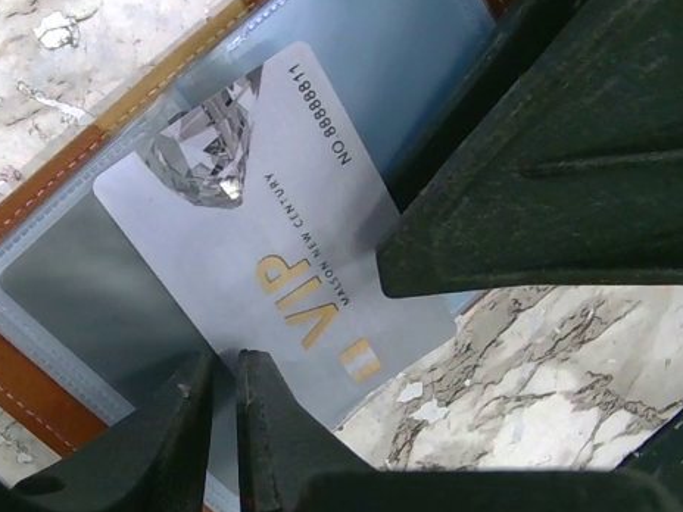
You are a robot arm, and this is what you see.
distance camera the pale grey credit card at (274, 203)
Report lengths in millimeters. About 145 mm
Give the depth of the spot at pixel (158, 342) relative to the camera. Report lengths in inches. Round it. About 6 in
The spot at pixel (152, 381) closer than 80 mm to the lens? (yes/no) No
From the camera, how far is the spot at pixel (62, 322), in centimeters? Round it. About 13 cm
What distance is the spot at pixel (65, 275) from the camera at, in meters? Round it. About 0.13 m
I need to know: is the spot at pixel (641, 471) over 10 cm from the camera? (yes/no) Yes
